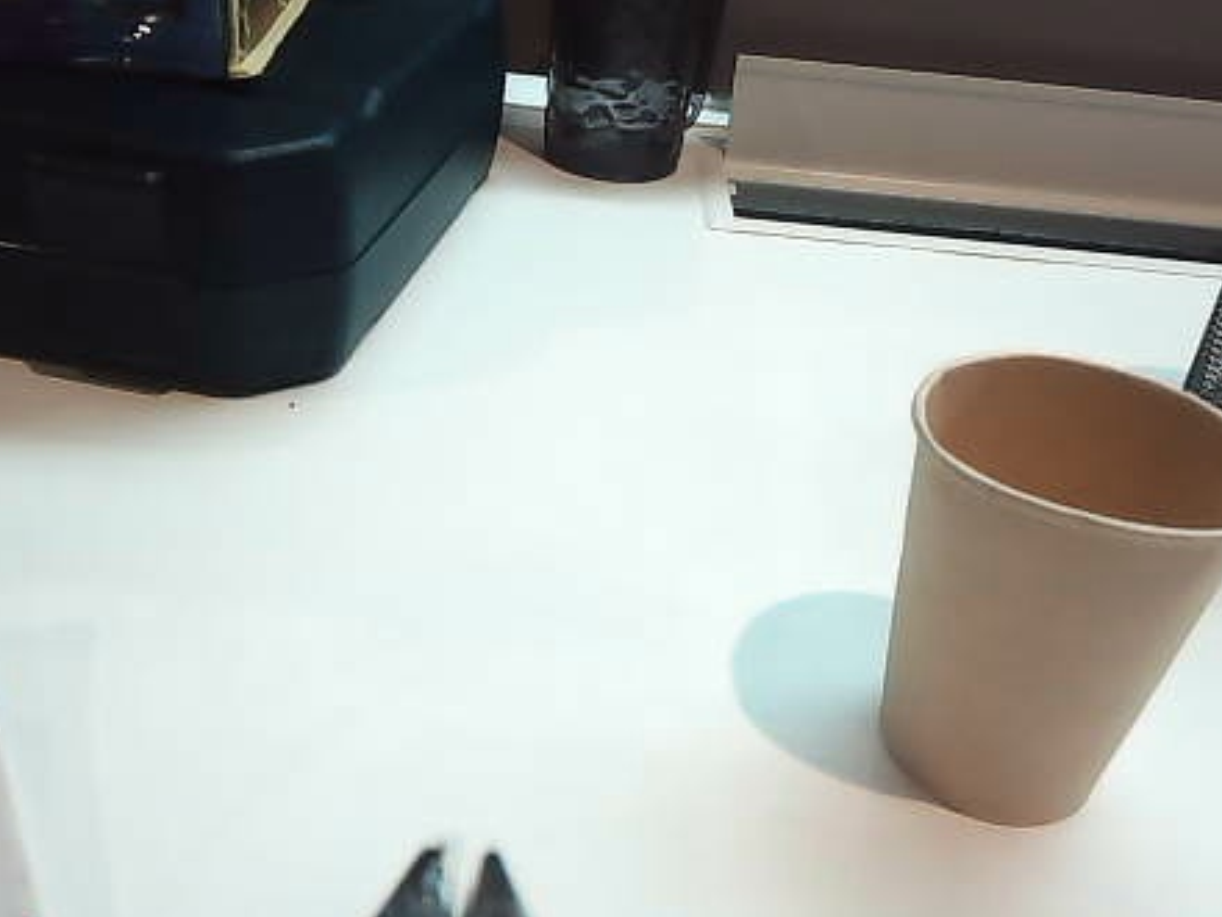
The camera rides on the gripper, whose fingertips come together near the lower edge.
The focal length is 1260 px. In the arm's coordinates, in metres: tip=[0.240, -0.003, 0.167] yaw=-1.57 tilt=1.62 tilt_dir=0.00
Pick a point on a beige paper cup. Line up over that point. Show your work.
Beige paper cup: at (1070, 576)
Where the gripper would land: below the image
Offset right in the image ≈ 0.110 m
Offset up in the image ≈ 0.145 m
Image right, in the arm's axes = (cos(yaw), sin(yaw)) = (cos(-1.57), sin(-1.57)) = (0.001, -1.000)
Image up, in the arm's axes = (-sin(yaw), cos(yaw)) = (1.000, 0.001)
Move = offset right · image right + offset up · image up = 0.110 · (0.001, -1.000) + 0.145 · (1.000, 0.001) = (0.145, -0.110) m
Goal = tip + move = (0.240, -0.003) + (0.145, -0.110) = (0.385, -0.113) m
Distance to move = √(0.145² + (-0.110)²) = 0.182 m
Lined up before moving (within 0.02 m)? 0.182 ≥ 0.02, so no
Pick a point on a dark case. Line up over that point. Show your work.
Dark case: at (87, 187)
Where the gripper would land: below the image
Offset right in the image ≈ -0.144 m
Offset up in the image ≈ 0.311 m
Image right, in the arm's axes = (cos(yaw), sin(yaw)) = (cos(-1.57), sin(-1.57)) = (0.001, -1.000)
Image up, in the arm's axes = (-sin(yaw), cos(yaw)) = (1.000, 0.001)
Move = offset right · image right + offset up · image up = -0.144 · (0.001, -1.000) + 0.311 · (1.000, 0.001) = (0.311, 0.144) m
Goal = tip + move = (0.240, -0.003) + (0.311, 0.144) = (0.551, 0.141) m
Distance to move = √(0.311² + 0.144²) = 0.343 m
Lined up before moving (within 0.02 m)? 0.343 ≥ 0.02, so no
